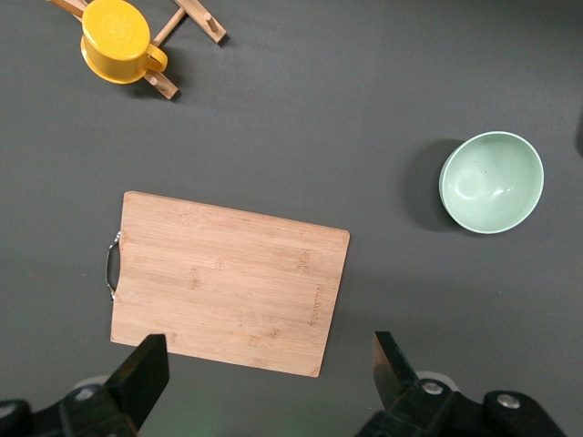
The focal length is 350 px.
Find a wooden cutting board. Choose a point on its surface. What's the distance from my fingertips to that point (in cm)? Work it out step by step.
Where the fingertips would meet: pixel (272, 355), depth: about 16.4 cm
Wooden cutting board: pixel (238, 286), depth: about 52.8 cm
Forward = object depth - fingertip depth = 52.8 - 16.4 = 36.4 cm
Right of the fingertips: about -7.4 cm
Down from the fingertips: about 3.3 cm
Straight-line distance = sqrt(forward^2 + right^2 + down^2) = sqrt(36.4^2 + (-7.4)^2 + 3.3^2) = 37.3 cm
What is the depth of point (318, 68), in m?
0.485
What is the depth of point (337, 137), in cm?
50.1
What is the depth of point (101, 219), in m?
0.520
